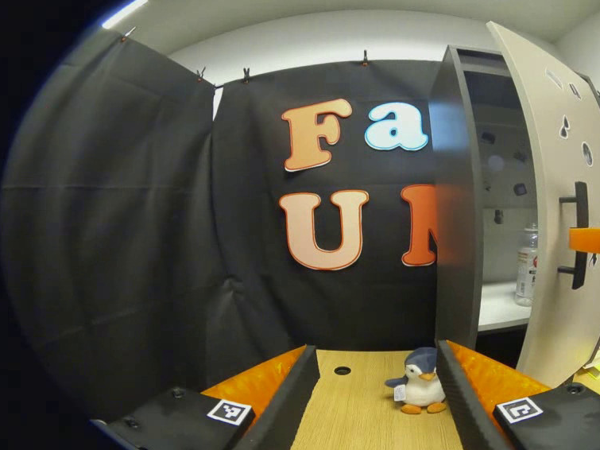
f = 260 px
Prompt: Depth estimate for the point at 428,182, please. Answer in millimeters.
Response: 821 millimeters

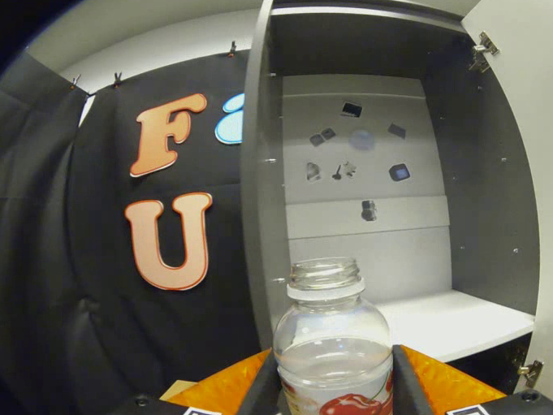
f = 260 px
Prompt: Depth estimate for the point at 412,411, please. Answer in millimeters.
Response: 61 millimeters

